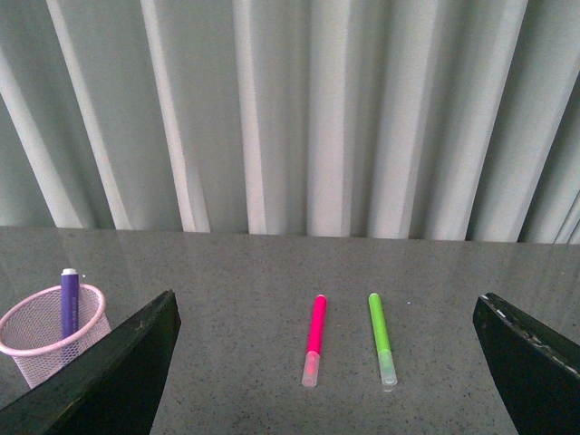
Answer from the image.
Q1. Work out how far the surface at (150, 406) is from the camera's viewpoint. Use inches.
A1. 3.4 in

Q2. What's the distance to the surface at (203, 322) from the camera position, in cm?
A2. 46.7 cm

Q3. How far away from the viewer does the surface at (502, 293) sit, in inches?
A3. 20.1 in

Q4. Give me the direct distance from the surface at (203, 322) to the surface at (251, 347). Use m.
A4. 0.079 m

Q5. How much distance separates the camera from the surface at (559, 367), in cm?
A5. 7.0 cm

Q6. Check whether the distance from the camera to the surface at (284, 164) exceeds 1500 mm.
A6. No

